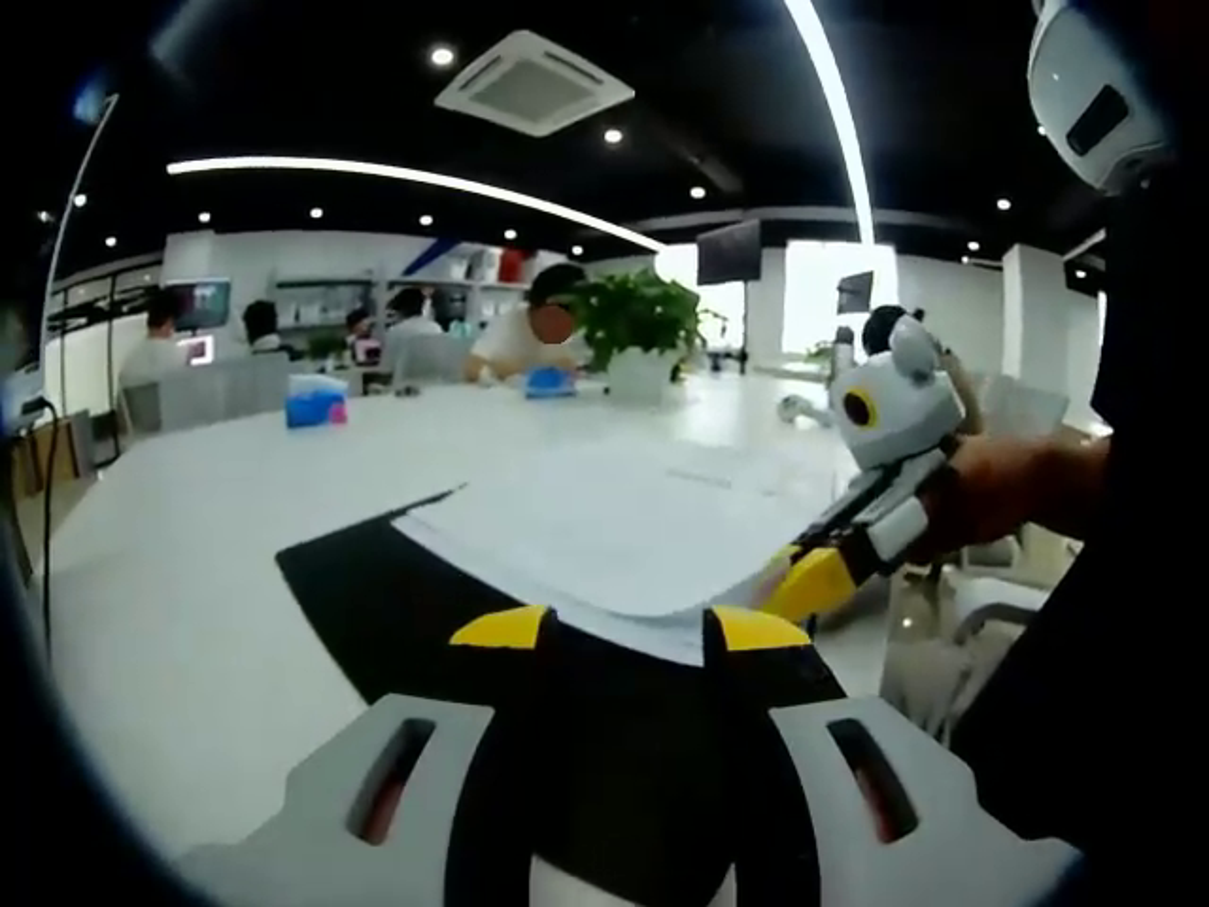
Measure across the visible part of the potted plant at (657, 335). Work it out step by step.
True span ≈ 24.4 cm
Endpoints: (584, 335), (698, 335)
Span in the image = 698 − 584 = 114 px
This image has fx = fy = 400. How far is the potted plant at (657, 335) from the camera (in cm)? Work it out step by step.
Depth = focal length × true span ÷ span in the image = 400 × 24.4 ÷ 114 = 85.6 cm
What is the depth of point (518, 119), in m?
2.03
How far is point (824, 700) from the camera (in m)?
0.07
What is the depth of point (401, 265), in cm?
447.9
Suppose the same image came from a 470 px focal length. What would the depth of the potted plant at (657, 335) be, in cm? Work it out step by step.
Depth = focal length × true span ÷ span in the image = 470 × 24.4 ÷ 114 = 100.6 cm
